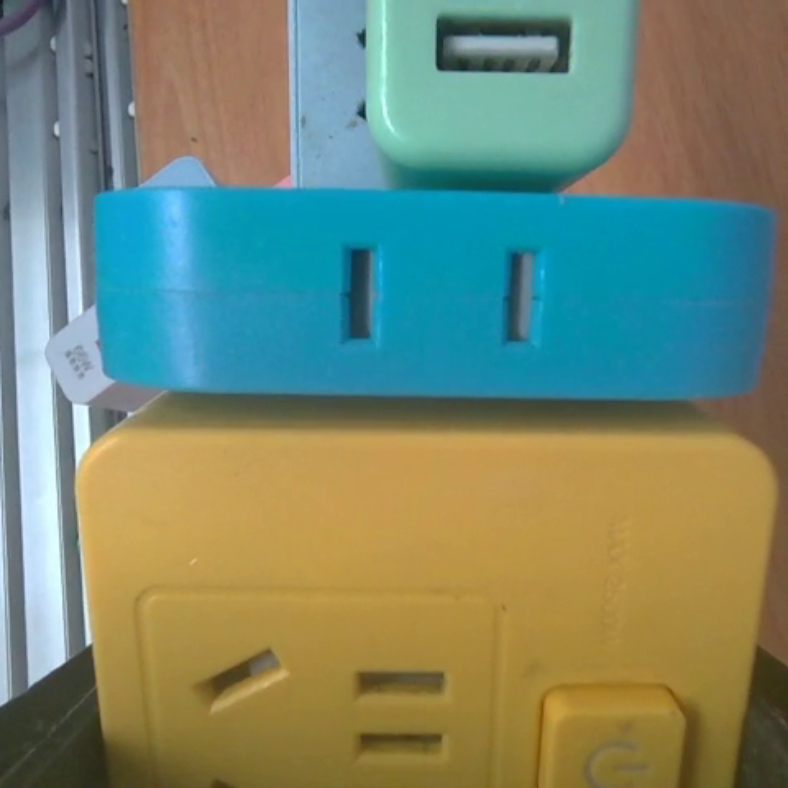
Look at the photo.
Q1. When handing tools across in bottom-to-top image order, which of the mint-green USB charger plug or the yellow block at pixel [348, 591] passes over last?
A1. The mint-green USB charger plug.

Q2. Would the blue block at pixel [235, 294] be left of centre in a horizontally flipped copy of this image?
A2. No.

Q3. Pushing the mint-green USB charger plug in a straight line until it touches the yellow block at pixel [348, 591]: which way does the mint-green USB charger plug travel in the camera's view, right or left?
A3. Left.

Q4. Told to pick the object farther left in the photo, which should the robot choose: the blue block at pixel [235, 294] or the mint-green USB charger plug?
A4. The blue block.

Q5. Suppose the photo is turned upside down. Does the yellow block at pixel [348, 591] end up nearer the bottom than the mint-green USB charger plug?
A5. No.

